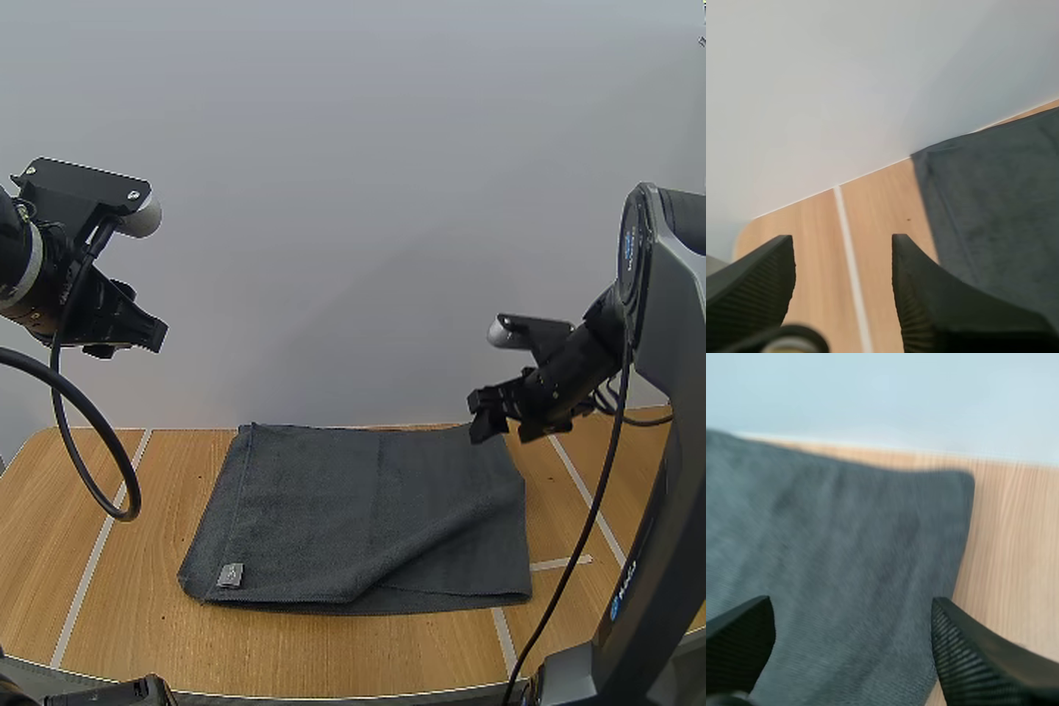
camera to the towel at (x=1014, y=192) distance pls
0.423 meters.
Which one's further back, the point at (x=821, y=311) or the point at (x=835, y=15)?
The point at (x=821, y=311).
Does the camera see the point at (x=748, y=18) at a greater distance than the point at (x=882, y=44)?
No.
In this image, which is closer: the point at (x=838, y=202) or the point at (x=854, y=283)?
The point at (x=854, y=283).
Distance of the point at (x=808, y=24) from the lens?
0.298 meters.
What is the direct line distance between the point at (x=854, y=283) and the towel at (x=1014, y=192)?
0.266 meters.
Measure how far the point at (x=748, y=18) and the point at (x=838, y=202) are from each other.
0.299 meters.
